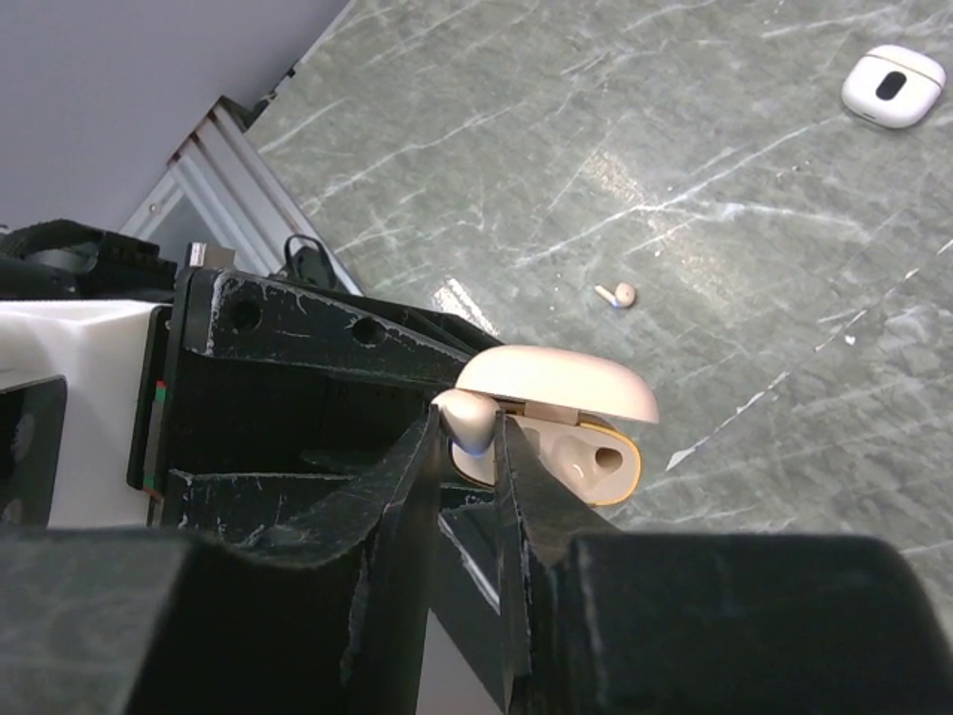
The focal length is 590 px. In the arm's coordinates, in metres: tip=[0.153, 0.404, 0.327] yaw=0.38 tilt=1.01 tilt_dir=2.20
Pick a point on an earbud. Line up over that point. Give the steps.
Earbud: at (468, 413)
Where the gripper would land: (637, 412)
Error right in the picture ~ 0.001 m
Error up in the picture ~ 0.004 m
Picture right, in the arm's axes = (cos(yaw), sin(yaw)) = (cos(0.38), sin(0.38)) = (0.929, 0.371)
Picture up, in the arm's axes = (-sin(yaw), cos(yaw)) = (-0.371, 0.929)
Move = error right * picture right + error up * picture up = 0.001 * (0.929, 0.371) + 0.004 * (-0.371, 0.929) = (-0.001, 0.004) m
Goal = tip + move = (0.153, 0.404) + (-0.001, 0.004) = (0.152, 0.408) m
Length of the move = sqrt((-0.001)**2 + 0.004**2) = 0.004 m
Lined up before the move (within 0.02 m)? 0.004 < 0.02, so yes
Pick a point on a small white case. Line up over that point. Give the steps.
Small white case: at (895, 82)
Where the gripper would land: (637, 412)
Error right in the picture ~ 0.171 m
Error up in the picture ~ 0.213 m
Picture right, in the arm's axes = (cos(yaw), sin(yaw)) = (cos(0.38), sin(0.38)) = (0.929, 0.371)
Picture up, in the arm's axes = (-sin(yaw), cos(yaw)) = (-0.371, 0.929)
Move = error right * picture right + error up * picture up = 0.171 * (0.929, 0.371) + 0.213 * (-0.371, 0.929) = (0.080, 0.261) m
Goal = tip + move = (0.153, 0.404) + (0.080, 0.261) = (0.233, 0.665) m
Length of the move = sqrt(0.080**2 + 0.261**2) = 0.273 m
Lined up before the move (within 0.02 m)? 0.273 >= 0.02, so no
